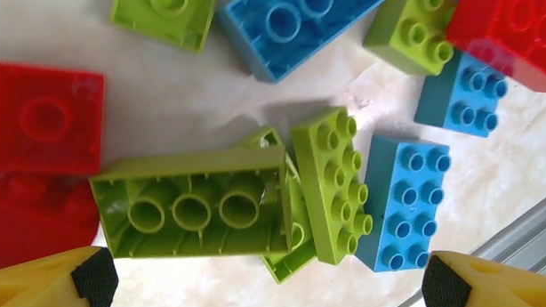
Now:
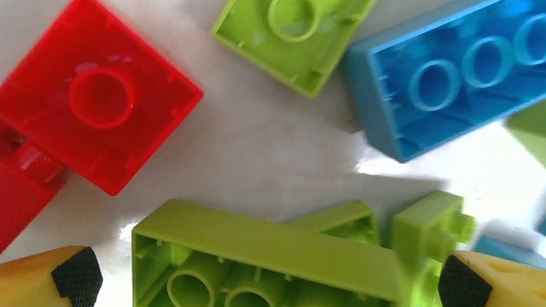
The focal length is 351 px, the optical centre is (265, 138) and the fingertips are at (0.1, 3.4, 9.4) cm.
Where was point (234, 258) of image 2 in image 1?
[167, 174]
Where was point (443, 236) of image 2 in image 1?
[328, 132]
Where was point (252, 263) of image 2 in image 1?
[181, 173]
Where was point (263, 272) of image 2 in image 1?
[192, 180]
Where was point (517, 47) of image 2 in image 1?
out of view
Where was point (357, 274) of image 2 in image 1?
[254, 160]
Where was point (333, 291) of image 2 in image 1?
[244, 179]
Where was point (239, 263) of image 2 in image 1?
[173, 179]
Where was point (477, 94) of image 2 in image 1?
[326, 24]
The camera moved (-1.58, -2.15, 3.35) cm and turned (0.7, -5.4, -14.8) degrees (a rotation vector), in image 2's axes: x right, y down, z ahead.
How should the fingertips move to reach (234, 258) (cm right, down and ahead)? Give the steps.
In image 1: (167, 174)
Lens distortion: small
Without the rotation = (167, 174) rotated by (-0.7, 5.4, 14.8) degrees = (195, 156)
Parallax in y = 156 - 258 = -102 px
Pixels from centre = 156 - 138 = 18 px
Depth = (focal length * move down - pixels from centre * move ahead) / parallax = (351 * (-2.15) - 18 * 3.35) / (-102) = (-754.65 - 60.3) / (-102) = -814.95 / (-102) = 8.0 cm
Right of the camera = (x - centre x) * depth / focal length = (234 - 265) * 8.0 / 351 = -0.7 cm
Down from the camera = (y - centre y) * depth / focal length = (258 - 138) * 8.0 / 351 = 2.7 cm
From the fingertips = (right, down, depth) - fingertips = (-0.7, 2.7, 8.0) - (0.1, 3.4, 9.4) = (-0.8, -0.7, -1.4) cm
Would the fingertips close on that exact spot? maybe
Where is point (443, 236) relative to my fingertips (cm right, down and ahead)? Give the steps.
In image 1: (328, 132)
Lens distortion: small
Without the rotation = (328, 132) rotated by (-0.7, 5.4, 14.8) degrees = (361, 157)
Parallax in x = 361 - 443 = -82 px
Pixels from centre = 361 - 265 = 96 px
Depth = (focal length * move right - pixels from centre * move ahead) / parallax = (351 * (-1.58) - 96 * 3.35) / (-82) = (-554.58 - 321.6) / (-82) = -876.18 / (-82) = 10.7 cm
Right of the camera = (x - centre x) * depth / focal length = (443 - 265) * 10.7 / 351 = 5.4 cm
Down from the camera = (y - centre y) * depth / focal length = (236 - 138) * 10.7 / 351 = 3.0 cm
From the fingertips = (right, down, depth) - fingertips = (5.4, 3.0, 10.7) - (0.1, 3.4, 9.4) = (5.3, -0.4, 1.3) cm
Would the fingertips close on that exact spot? no
